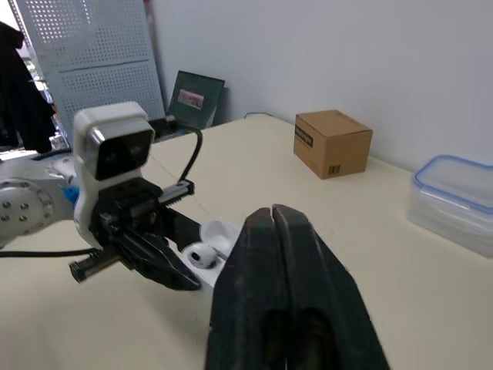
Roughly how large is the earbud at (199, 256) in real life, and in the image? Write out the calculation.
Real size ≈ 1.7 cm
Endpoints: (192, 264), (210, 246)
Apparent size = √((210 - 192)² + (264 - 246)²) = 25 px
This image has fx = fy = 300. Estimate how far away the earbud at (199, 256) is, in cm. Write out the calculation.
Depth = focal length · real size / apparent size = 300 · 1.7 / 25 = 20.4 cm
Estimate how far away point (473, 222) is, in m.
0.398
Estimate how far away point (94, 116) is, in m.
0.190
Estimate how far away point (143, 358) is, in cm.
29.9
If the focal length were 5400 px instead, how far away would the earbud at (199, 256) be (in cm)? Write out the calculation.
Depth = focal length · real size / apparent size = 5400 · 1.7 / 25 = 367.2 cm
